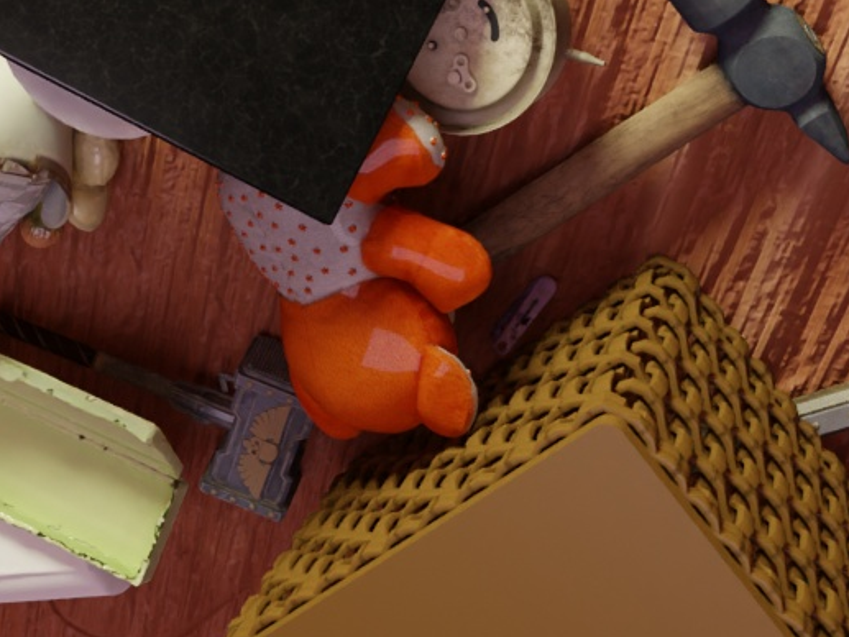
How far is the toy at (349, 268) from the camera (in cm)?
74.7
